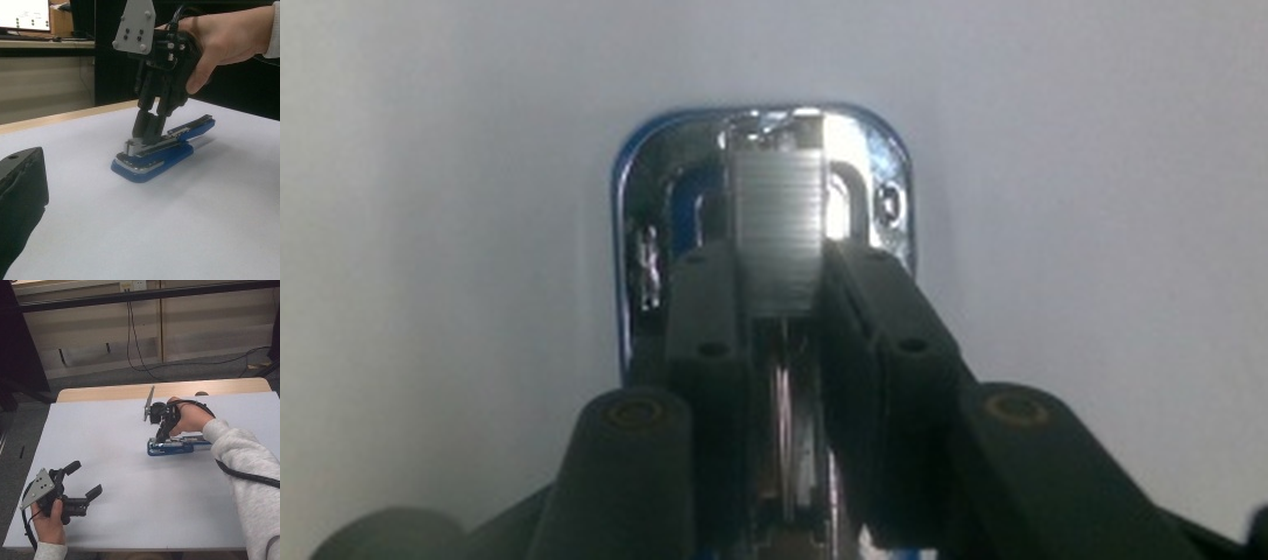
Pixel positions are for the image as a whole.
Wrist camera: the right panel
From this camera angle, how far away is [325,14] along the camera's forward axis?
13.6cm

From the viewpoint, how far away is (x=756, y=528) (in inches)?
3.81

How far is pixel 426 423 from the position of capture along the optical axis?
0.461 ft

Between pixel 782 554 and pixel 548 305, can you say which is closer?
pixel 782 554

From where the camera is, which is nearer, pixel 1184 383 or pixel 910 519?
pixel 910 519

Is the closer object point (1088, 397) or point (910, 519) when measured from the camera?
point (910, 519)

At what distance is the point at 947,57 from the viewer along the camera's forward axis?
0.482 feet

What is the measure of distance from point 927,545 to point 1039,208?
9.2 centimetres

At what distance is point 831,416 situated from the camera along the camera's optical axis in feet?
0.304

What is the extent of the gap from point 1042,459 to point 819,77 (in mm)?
99

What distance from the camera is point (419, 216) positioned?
13.9 cm

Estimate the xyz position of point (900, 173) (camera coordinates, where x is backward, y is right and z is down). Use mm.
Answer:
(-130, 22, -19)

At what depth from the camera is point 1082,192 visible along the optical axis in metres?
0.150

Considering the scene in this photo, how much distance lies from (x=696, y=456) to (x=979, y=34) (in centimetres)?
11.2

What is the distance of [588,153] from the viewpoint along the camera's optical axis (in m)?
0.141

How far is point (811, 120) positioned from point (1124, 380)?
0.085 m

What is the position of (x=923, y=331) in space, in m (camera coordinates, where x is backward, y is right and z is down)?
(-0.078, 0.016, 0.005)
